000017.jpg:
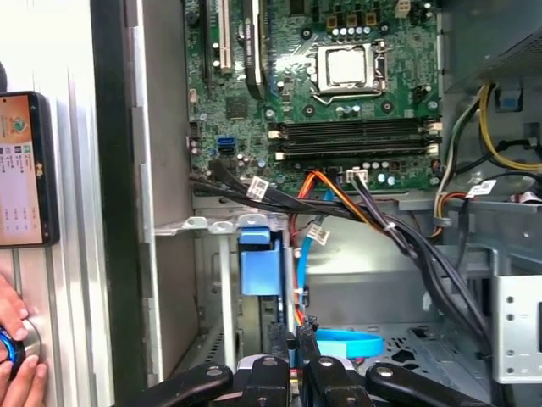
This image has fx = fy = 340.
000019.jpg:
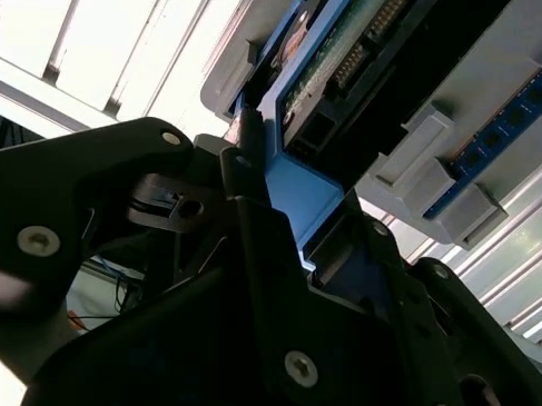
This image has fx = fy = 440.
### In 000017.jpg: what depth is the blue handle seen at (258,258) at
roughly 196 mm

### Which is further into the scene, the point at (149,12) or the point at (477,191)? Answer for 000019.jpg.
the point at (477,191)

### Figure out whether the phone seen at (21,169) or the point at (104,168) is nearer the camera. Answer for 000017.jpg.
the point at (104,168)

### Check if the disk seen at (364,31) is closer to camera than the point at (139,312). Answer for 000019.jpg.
no

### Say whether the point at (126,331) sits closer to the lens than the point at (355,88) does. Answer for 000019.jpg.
yes

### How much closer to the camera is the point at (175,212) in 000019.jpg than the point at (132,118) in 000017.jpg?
76 mm

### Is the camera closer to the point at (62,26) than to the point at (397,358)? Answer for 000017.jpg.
no

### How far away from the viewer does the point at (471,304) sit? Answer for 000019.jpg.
roughly 112 mm

